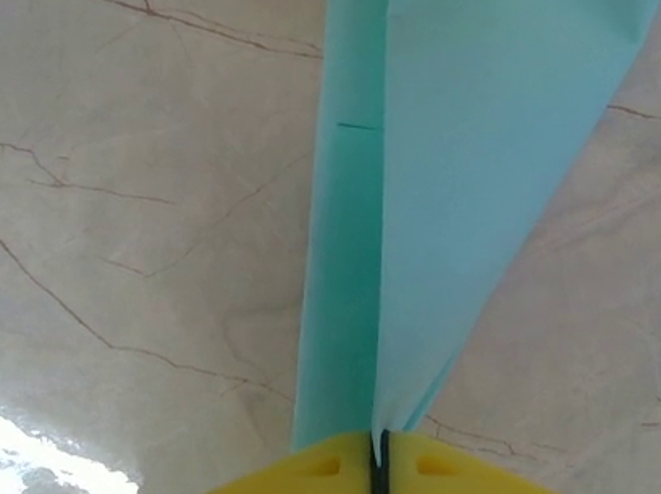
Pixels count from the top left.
In the wrist image, what vertical offset does the thin turquoise paper sheet near (482, 52) have from the end effector's pointing axis? A rough figure will do.
=> Up 52 millimetres.
Tell me how much farther the gripper must advance to line up with the thin turquoise paper sheet near (482, 52). A rough figure will do.
=> 37 millimetres.
Is the thin turquoise paper sheet near (482, 52) sitting left or right of the fingertips?
=> Right.
